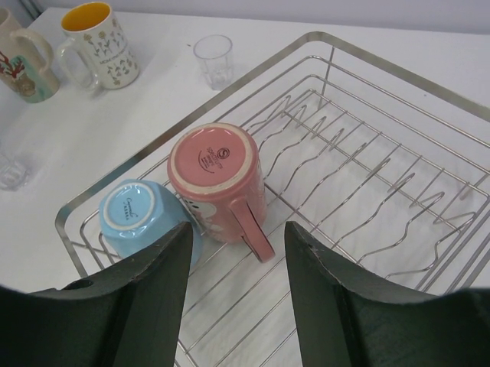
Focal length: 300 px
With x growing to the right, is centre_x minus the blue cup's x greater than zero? yes
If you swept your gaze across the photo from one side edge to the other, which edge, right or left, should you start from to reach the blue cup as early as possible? left
